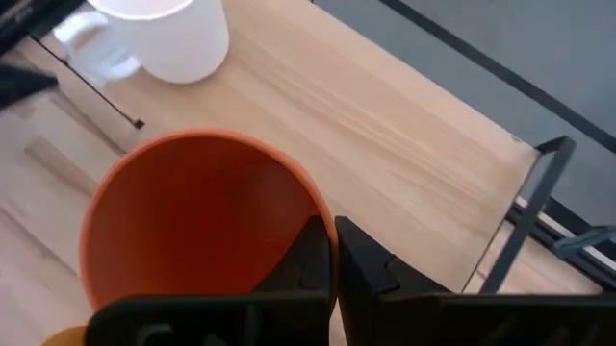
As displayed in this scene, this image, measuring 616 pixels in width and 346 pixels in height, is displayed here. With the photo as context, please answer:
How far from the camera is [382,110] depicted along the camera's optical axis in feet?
0.944

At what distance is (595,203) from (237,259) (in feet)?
5.958

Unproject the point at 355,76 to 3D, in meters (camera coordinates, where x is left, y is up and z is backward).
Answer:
(-0.048, 0.093, -0.295)

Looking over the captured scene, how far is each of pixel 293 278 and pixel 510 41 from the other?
2028 mm

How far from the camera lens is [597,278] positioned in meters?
0.392

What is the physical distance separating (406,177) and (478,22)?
179.8 centimetres

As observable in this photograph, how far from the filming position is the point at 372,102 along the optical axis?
0.289 meters

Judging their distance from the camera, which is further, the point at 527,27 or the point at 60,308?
the point at 527,27

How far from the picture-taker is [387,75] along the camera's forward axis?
297 mm

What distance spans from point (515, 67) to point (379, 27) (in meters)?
0.721

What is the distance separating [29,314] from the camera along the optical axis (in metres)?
0.361

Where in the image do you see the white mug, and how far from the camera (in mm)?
[165, 38], 207 mm

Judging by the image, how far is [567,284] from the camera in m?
0.404

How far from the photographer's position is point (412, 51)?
156.7 centimetres

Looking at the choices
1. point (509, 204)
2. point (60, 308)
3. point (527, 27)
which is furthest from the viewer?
point (527, 27)

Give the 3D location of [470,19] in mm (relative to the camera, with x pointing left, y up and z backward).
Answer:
(-879, 827, -1647)

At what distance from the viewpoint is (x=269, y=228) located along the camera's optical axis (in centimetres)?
16.1

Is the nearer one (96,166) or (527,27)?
(96,166)
